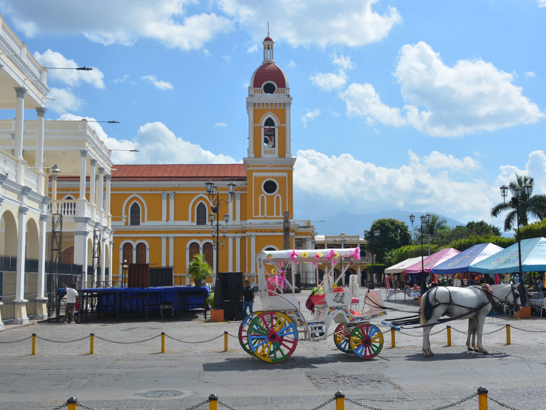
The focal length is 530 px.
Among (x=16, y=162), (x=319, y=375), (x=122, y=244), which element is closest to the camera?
(x=319, y=375)

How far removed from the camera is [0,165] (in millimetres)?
18317

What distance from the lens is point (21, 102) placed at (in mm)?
20473

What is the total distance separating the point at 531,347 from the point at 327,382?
656 cm

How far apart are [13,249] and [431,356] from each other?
15.9 metres

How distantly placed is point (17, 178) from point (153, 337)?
904 cm

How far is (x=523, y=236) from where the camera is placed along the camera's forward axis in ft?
111

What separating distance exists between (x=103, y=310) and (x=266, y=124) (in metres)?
27.5

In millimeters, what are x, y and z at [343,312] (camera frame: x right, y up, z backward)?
(1486, -2263, -11288)

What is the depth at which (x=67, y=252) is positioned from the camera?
145ft

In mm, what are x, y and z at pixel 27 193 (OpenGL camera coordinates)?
(-9401, 432, -20504)

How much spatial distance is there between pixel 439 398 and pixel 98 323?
646 inches

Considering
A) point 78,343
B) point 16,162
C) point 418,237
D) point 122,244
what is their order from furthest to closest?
1. point 418,237
2. point 122,244
3. point 16,162
4. point 78,343

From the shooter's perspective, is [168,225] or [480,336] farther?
[168,225]

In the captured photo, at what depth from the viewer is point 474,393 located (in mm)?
7632

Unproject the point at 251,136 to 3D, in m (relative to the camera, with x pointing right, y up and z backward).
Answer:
(-1.93, 6.05, -47.47)

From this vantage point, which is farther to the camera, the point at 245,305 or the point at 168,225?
the point at 168,225

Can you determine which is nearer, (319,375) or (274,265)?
(319,375)

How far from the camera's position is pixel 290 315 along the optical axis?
11.2 metres

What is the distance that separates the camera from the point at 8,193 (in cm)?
1908

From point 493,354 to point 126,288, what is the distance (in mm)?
14888

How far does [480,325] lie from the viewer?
473 inches

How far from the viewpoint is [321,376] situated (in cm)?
957
